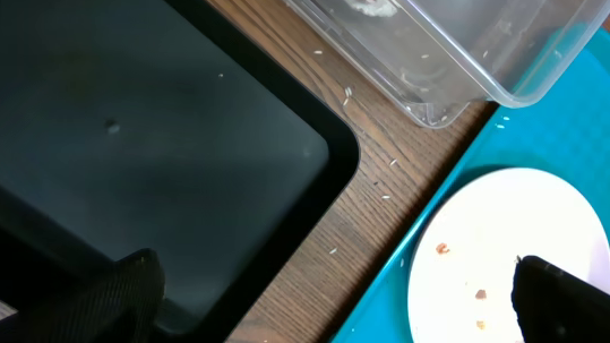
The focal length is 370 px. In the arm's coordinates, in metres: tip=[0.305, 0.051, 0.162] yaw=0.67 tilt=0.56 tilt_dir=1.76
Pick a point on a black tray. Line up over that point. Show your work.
Black tray: pixel (161, 146)
Where the gripper would land: (271, 195)
Gap right in the image ≈ -0.071 m
Gap up in the image ≈ 0.032 m
Image right, in the arm's axes = (cos(yaw), sin(yaw)) = (cos(0.67), sin(0.67)) = (0.784, 0.621)
Image up, in the arm's axes = (-sin(yaw), cos(yaw)) = (-0.621, 0.784)
Move = gap right · image right + gap up · image up = -0.071 · (0.784, 0.621) + 0.032 · (-0.621, 0.784) = (-0.076, -0.019) m
Goal = tip + move = (0.305, 0.051) + (-0.076, -0.019) = (0.229, 0.032) m
Distance to move = √((-0.076)² + (-0.019)²) = 0.078 m
Lined up to begin with (within 0.02 m)? 0.078 ≥ 0.02, so no
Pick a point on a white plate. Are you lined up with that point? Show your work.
White plate: pixel (517, 213)
Where the gripper would land: (271, 195)
Gap right in the image ≈ 0.198 m
Gap up in the image ≈ -0.018 m
Image right, in the arm's axes = (cos(yaw), sin(yaw)) = (cos(0.67), sin(0.67)) = (0.784, 0.621)
Image up, in the arm's axes = (-sin(yaw), cos(yaw)) = (-0.621, 0.784)
Move = gap right · image right + gap up · image up = 0.198 · (0.784, 0.621) + (-0.018) · (-0.621, 0.784) = (0.166, 0.109) m
Goal = tip + move = (0.305, 0.051) + (0.166, 0.109) = (0.471, 0.160) m
Distance to move = √(0.166² + 0.109²) = 0.199 m
Lined up (within 0.02 m)? 0.199 ≥ 0.02, so no
